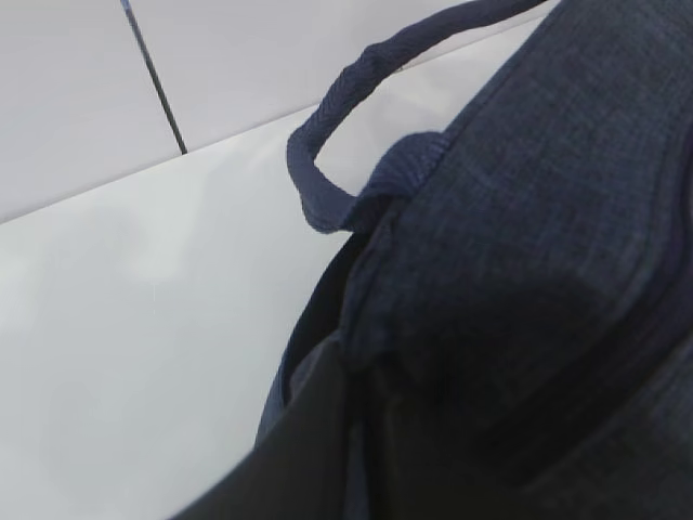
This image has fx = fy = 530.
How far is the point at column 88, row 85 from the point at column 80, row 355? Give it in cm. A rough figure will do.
15 centimeters
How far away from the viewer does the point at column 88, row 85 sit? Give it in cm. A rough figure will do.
31 centimeters
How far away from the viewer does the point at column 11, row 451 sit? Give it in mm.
236 millimeters
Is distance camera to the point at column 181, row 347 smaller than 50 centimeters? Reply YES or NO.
YES
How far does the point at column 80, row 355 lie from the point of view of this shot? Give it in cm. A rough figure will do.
26 centimeters
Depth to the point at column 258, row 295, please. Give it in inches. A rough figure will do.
11 inches
